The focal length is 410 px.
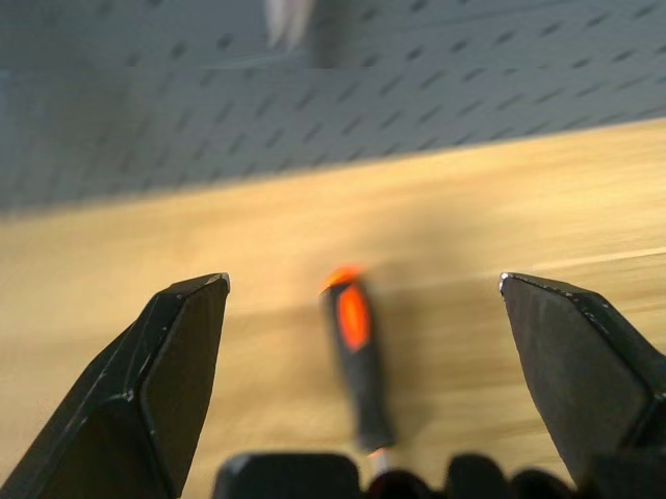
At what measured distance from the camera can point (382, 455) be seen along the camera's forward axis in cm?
18.2

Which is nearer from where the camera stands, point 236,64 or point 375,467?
point 375,467

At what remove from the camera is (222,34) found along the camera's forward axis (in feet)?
0.66

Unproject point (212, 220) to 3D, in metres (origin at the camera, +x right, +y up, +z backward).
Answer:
(-0.081, 0.021, -0.281)

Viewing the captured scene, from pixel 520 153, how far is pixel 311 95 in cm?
14.4

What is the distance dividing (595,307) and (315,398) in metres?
0.15

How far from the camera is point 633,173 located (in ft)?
0.81

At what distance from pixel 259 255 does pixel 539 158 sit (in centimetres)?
19.1

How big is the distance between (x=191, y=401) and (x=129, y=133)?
21.9 centimetres

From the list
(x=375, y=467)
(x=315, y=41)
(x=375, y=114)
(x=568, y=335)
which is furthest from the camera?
(x=375, y=114)

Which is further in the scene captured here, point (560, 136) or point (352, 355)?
point (560, 136)

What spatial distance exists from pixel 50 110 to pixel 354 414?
233 mm

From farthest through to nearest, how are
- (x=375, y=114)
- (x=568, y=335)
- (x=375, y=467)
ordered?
(x=375, y=114) → (x=375, y=467) → (x=568, y=335)

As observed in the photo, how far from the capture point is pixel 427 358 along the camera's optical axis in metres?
0.20

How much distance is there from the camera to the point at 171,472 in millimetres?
68

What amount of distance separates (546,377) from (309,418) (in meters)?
0.14

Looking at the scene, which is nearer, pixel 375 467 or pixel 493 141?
pixel 375 467

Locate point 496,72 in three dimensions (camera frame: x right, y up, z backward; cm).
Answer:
(9.4, 10.2, -22.9)

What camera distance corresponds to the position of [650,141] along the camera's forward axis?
25.8 centimetres

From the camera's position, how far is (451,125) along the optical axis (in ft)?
0.84

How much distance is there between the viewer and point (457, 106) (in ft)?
0.81

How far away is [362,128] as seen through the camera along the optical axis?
0.836 feet

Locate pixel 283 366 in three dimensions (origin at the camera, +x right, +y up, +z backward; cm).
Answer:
(-2.5, -6.0, -21.2)
